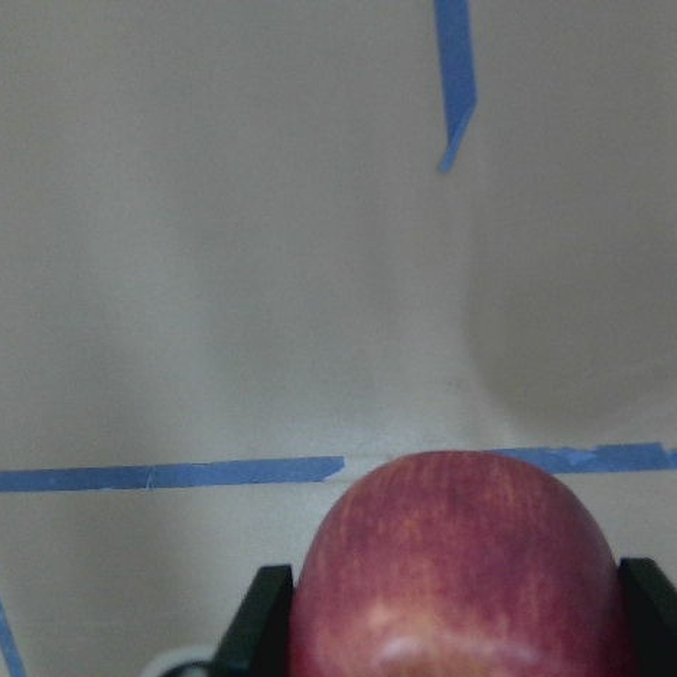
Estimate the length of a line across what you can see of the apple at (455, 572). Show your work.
Physical size ≈ 6.9 cm
Edges: (302, 572), (617, 572)
Apparent size = 617 - 302 = 315 px
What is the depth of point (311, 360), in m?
0.262
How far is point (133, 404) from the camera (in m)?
0.282
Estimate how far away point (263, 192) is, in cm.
24.8
